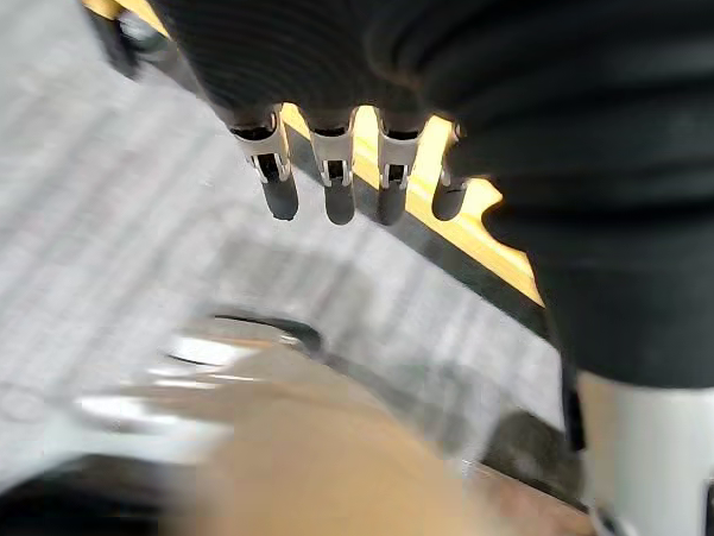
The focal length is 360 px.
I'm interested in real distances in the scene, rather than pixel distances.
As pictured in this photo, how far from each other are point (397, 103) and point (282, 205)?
0.249 ft

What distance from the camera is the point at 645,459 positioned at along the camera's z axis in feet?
0.228

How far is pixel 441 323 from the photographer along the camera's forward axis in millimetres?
610

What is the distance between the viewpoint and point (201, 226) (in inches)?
21.37

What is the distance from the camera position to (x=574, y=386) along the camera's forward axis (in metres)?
0.081

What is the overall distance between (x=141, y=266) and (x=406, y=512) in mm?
494

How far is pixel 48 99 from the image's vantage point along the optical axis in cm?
53.0

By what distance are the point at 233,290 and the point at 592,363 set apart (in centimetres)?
51.5

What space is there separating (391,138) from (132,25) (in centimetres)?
63.1

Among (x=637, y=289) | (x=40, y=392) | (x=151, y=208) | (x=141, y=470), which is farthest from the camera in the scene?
(x=151, y=208)

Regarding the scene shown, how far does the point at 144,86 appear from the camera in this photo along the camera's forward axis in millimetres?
570

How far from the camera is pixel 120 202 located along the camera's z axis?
522 millimetres

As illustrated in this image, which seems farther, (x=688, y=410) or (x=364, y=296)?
(x=364, y=296)

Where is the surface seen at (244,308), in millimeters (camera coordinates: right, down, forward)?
(-167, 60, 531)

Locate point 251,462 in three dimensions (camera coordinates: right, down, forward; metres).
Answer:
(-0.050, 0.092, 0.167)

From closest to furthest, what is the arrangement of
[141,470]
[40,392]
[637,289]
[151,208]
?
[637,289], [141,470], [40,392], [151,208]

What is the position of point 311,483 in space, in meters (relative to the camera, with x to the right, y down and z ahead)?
(-0.020, 0.094, 0.154)

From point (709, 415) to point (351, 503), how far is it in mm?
130

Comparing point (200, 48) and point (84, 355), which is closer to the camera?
point (200, 48)

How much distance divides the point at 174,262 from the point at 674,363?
0.560 meters

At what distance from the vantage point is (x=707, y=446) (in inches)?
2.49

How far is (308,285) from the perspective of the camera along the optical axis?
563 millimetres

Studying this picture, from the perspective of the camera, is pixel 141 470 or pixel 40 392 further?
pixel 40 392
